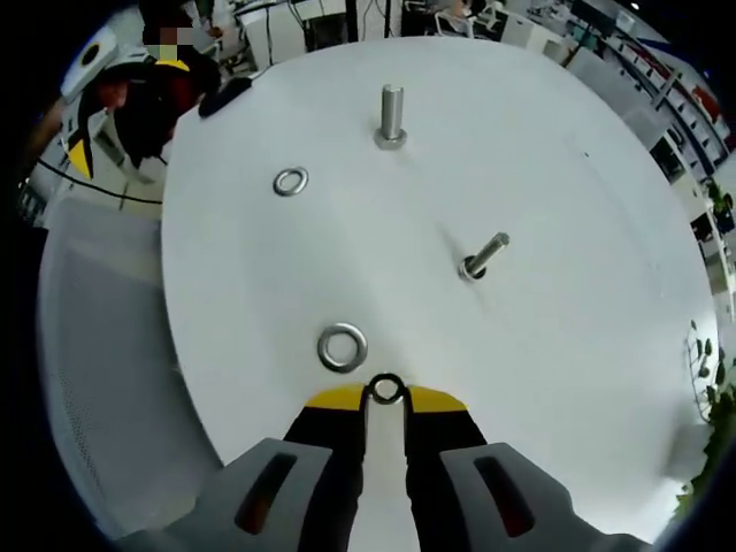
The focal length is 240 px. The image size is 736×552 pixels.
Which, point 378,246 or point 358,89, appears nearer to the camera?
point 378,246

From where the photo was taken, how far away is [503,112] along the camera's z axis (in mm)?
255

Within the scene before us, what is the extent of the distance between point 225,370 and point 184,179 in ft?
0.816

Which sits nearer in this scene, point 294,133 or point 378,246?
point 378,246

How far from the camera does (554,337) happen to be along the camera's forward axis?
0.549 ft

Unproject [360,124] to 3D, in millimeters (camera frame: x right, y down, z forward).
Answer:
(-18, -178, 236)

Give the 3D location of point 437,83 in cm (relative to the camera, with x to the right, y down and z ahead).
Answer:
(9.2, -30.2, 27.2)

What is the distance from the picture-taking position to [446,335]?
171mm

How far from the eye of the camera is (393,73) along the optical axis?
0.922 ft

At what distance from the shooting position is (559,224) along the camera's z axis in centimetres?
19.9

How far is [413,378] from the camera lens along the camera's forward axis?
0.162 metres

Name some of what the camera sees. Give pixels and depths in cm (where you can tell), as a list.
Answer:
- small dark washer (388, 388)
- large upright bolt (391, 119): 18.9 cm
- small bolt (485, 257): 15.0 cm

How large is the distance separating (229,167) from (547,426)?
1.368 feet

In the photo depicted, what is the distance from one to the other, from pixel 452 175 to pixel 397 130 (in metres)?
0.069

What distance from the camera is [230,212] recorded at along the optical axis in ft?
0.668

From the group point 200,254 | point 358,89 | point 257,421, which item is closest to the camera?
point 257,421

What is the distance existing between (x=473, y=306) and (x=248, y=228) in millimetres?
203

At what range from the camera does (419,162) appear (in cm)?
21.7
